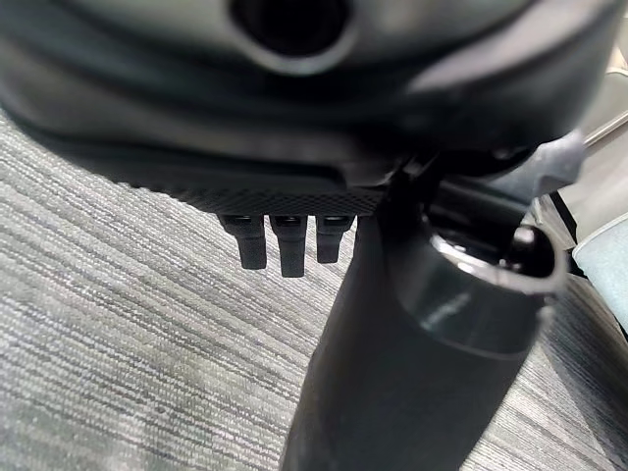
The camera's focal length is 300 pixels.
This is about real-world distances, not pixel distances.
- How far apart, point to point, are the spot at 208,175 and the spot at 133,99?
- A straight line from the spot at 208,175 to the spot at 133,99 would be 1.7 centimetres long.
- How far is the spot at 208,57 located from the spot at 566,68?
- The 3D distance between the spot at 208,57 and the spot at 566,68 comes to 5.5 centimetres.
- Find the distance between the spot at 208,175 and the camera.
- Along the camera's viewing axis, the spot at 208,175 is 6.1 centimetres out.
